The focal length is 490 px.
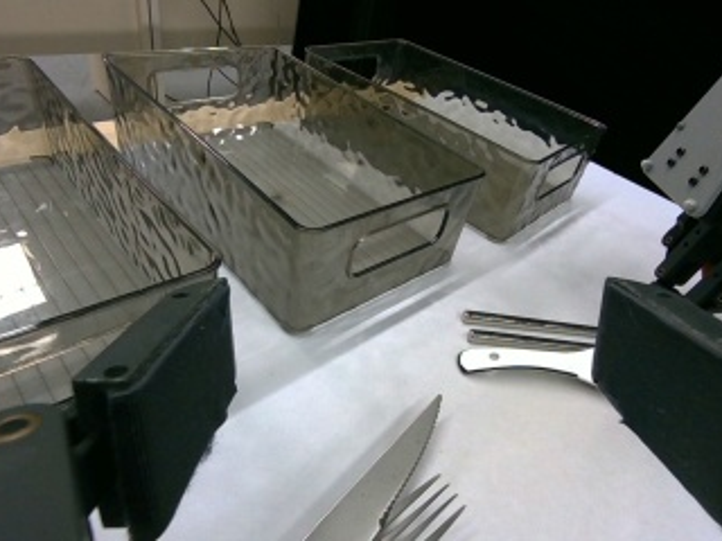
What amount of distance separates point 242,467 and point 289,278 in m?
0.096

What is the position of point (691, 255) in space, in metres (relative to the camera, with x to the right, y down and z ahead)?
(0.210, -0.009, 0.303)

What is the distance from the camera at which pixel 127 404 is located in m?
0.062

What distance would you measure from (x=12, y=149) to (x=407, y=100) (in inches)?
11.98

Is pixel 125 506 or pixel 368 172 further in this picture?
pixel 368 172

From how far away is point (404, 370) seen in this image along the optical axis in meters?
0.280

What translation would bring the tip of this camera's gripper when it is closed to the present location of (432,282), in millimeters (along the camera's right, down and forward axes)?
(38, 1, 235)

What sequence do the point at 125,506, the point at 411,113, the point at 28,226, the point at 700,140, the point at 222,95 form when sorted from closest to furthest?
1. the point at 125,506
2. the point at 700,140
3. the point at 28,226
4. the point at 411,113
5. the point at 222,95

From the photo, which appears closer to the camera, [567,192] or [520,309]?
[520,309]

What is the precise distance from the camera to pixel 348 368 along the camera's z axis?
0.275m

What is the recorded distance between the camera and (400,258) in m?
0.312

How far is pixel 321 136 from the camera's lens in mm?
451

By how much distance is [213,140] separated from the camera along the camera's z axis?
17.86 inches

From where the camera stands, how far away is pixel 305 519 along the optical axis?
8.19 inches

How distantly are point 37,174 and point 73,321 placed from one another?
24.6 centimetres

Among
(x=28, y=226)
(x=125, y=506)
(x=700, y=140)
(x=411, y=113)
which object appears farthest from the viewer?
(x=411, y=113)

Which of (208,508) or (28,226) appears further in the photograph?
(28,226)

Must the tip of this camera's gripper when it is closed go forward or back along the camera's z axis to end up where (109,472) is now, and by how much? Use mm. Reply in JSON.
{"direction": "back", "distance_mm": 47}

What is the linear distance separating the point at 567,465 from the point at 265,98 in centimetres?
41.0

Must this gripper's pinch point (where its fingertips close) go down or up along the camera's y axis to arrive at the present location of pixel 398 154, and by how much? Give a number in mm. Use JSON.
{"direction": "up", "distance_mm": 98}

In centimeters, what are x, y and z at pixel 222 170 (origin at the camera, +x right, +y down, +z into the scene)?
(-7.9, -5.7, 28.2)

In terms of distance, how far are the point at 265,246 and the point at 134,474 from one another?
8.31 inches

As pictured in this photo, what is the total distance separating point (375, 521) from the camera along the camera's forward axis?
0.664 feet

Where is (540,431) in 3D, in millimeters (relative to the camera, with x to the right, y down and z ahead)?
(98, 88, 263)

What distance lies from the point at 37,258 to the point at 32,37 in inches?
27.46

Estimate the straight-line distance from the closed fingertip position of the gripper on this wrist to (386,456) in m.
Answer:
0.131

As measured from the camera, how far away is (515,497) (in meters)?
0.231
